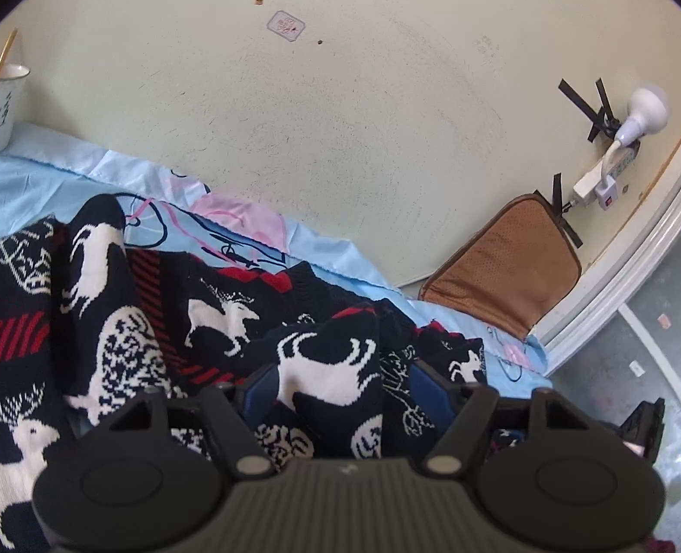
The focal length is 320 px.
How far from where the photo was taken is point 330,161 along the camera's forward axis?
1.144 ft

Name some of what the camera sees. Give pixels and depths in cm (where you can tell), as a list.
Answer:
- brown perforated cushion (505,282): 50.7 cm
- light blue cartoon-print sheet (46,170)
- white enamel mug (5,105)
- cream wall (341,148): 34.2 cm

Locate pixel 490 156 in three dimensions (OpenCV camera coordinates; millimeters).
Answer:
(198, -162, 377)

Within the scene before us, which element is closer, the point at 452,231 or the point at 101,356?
the point at 101,356

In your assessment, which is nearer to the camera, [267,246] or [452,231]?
[267,246]

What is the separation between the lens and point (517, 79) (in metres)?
0.308

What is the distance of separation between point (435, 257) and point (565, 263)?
30.7 centimetres

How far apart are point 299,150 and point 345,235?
0.130 metres

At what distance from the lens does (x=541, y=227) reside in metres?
0.445

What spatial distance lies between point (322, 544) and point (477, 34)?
426mm

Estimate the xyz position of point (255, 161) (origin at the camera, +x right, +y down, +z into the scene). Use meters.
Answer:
(-0.094, -0.126, 0.331)

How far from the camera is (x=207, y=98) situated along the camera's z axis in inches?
10.74

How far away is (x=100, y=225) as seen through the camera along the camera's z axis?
5.89 inches

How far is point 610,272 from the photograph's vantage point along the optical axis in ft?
1.770

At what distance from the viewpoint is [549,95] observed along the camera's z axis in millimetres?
323

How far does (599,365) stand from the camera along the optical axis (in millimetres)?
512

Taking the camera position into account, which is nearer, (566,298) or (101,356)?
(101,356)

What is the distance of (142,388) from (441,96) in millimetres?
382
